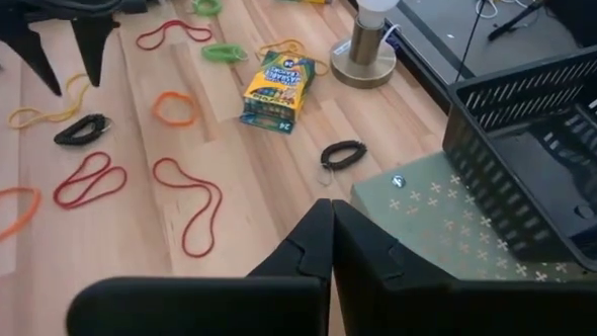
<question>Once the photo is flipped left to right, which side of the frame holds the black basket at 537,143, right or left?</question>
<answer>left</answer>
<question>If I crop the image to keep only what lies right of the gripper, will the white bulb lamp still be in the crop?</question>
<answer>yes</answer>
